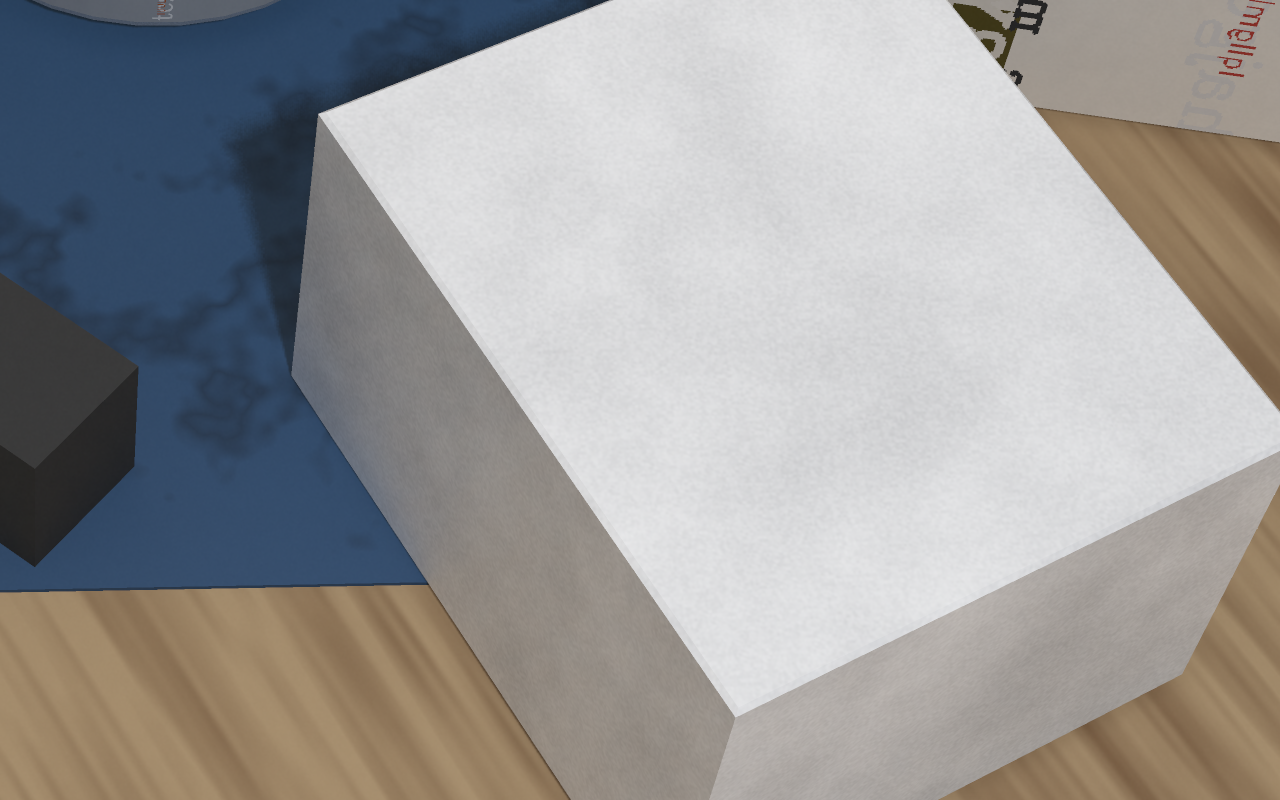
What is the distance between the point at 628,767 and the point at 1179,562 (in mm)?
86

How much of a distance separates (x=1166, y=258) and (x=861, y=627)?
156 millimetres

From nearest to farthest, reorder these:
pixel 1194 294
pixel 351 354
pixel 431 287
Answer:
pixel 431 287
pixel 351 354
pixel 1194 294

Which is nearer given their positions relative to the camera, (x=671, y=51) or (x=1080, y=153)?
(x=671, y=51)

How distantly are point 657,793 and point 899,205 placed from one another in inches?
3.67

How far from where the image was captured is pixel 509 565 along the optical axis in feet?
1.756

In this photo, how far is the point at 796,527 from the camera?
0.502 meters

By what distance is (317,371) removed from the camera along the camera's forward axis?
1.888ft

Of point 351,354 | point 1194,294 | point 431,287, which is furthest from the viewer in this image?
point 1194,294

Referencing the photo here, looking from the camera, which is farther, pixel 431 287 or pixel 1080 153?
pixel 1080 153

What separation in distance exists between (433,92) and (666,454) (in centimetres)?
7.0

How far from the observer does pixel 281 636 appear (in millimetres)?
561

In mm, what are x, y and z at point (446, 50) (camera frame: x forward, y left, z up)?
(631, 33, 60)

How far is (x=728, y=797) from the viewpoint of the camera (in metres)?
0.507

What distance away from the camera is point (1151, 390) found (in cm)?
52.3

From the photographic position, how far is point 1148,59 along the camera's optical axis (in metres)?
0.628

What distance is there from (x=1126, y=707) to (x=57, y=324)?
0.579 ft

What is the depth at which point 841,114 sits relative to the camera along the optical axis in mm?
545

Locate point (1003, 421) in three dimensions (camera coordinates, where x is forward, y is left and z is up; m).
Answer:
(0.517, -0.051, -0.003)

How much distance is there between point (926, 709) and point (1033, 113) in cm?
9.3

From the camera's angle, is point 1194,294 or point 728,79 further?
point 1194,294

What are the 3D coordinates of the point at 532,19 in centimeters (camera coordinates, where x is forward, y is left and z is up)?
(63.7, 1.9, 6.6)

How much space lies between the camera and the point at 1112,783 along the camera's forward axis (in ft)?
1.860
